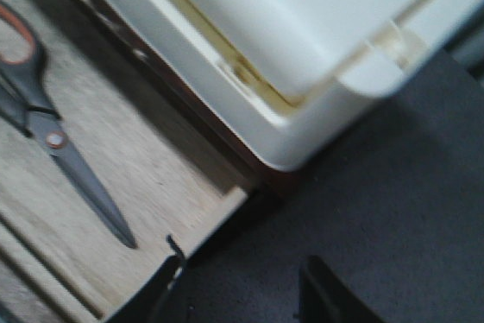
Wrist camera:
Along where the gripper points, the separation between its tips and the drawer seen at column 207, row 223 is 104 mm.
Counting only the direction the gripper points, the scissors seen at column 51, row 139 is ahead of the jaw tips by 149 mm.
In the left-right direction, the drawer seen at column 207, row 223 is displaced from the claw by 24 mm to the left.
The left/right displacement of the scissors seen at column 51, row 139 relative to the tool tip is 120 mm to the left.
